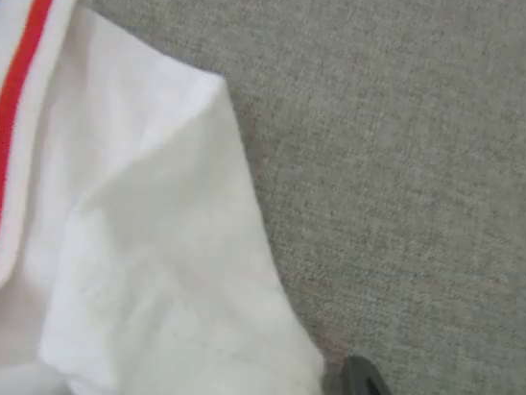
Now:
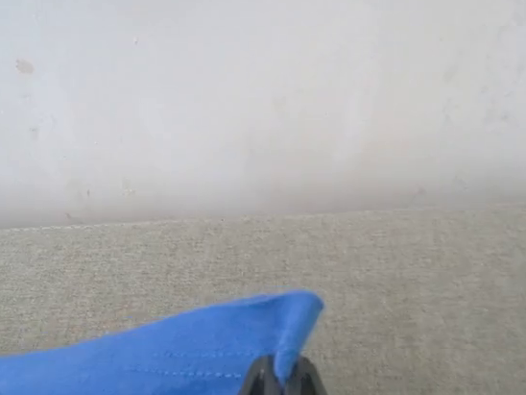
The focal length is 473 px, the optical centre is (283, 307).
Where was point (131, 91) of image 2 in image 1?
out of view
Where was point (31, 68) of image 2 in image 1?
out of view
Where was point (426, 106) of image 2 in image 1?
out of view
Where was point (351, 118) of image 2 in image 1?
out of view
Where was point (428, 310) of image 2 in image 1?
out of view
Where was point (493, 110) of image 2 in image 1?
out of view
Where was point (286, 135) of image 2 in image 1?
out of view
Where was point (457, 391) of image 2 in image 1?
out of view
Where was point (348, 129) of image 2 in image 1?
out of view
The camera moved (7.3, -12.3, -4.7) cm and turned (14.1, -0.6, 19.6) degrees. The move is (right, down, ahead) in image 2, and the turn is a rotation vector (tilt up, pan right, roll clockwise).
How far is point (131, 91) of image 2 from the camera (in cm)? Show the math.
Same point in image 1: out of view, so can't triangulate
Depth by eye ≈ 29.9 cm
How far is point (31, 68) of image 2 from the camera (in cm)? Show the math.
Same point in image 1: out of view, so can't triangulate
Depth by eye ≈ 28.4 cm
